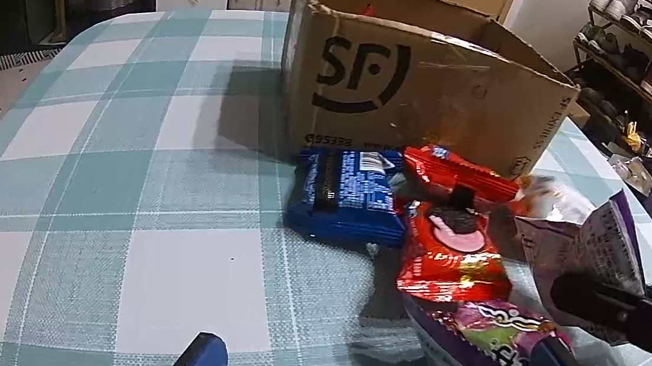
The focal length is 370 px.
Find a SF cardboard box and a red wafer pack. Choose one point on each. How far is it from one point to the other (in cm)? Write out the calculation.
SF cardboard box: at (382, 65), depth ≈ 19.6 cm
Red wafer pack: at (442, 169), depth ≈ 20.2 cm
Gap in the image plane ≈ 7.0 cm
Depth gap = 20.2 − 19.6 = 0.6 cm
Straight-line distance = √(gap in the image plane² + depth gap²) = √(7.0² + 0.6²) = 7.0 cm
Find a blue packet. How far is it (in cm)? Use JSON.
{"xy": [346, 201], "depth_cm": 19.2}
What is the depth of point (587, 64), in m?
1.526
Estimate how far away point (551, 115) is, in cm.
24.0
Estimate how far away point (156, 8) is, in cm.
118.8
